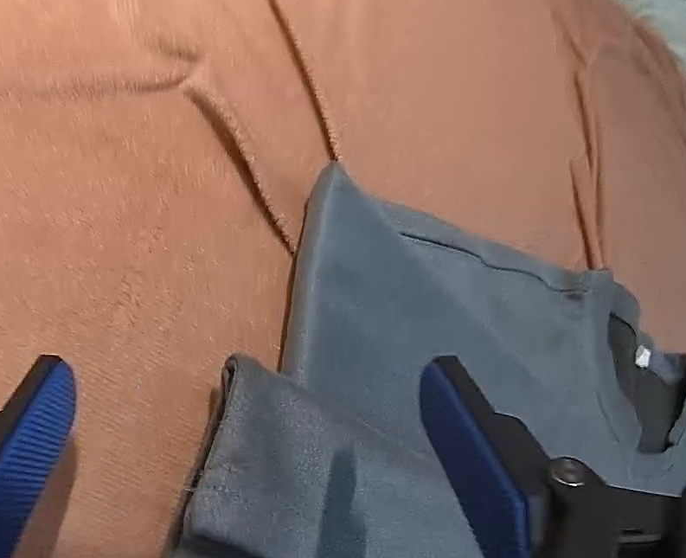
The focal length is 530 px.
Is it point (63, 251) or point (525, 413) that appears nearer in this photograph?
point (63, 251)

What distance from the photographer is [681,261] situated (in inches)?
19.21

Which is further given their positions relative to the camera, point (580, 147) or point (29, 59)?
point (580, 147)

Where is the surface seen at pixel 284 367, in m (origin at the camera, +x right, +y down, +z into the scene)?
(-0.020, 0.032, 0.189)

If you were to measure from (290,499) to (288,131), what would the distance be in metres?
0.16

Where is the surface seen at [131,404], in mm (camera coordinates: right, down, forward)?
(-65, 41, 156)

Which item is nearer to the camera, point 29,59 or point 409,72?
point 29,59

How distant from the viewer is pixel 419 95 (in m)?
0.31

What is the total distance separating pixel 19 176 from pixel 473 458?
16.2 cm

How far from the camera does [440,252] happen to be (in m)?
0.25

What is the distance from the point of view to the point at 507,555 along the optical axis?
0.07 meters

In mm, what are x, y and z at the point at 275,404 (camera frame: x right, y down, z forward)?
(-19, 37, 153)

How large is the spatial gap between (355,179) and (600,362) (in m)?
0.20

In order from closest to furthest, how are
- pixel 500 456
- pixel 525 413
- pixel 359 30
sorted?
pixel 500 456
pixel 525 413
pixel 359 30

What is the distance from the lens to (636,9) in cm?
72.4

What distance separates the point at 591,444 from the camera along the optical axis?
280mm

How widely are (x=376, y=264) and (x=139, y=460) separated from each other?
0.397 feet

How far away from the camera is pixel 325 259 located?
20.4 centimetres

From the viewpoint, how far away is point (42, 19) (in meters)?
0.18

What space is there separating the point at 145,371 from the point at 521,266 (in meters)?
0.21

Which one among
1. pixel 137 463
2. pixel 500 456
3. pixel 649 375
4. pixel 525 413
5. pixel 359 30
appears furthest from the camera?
pixel 649 375

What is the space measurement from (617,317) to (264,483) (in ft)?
0.92

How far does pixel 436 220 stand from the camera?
0.854ft
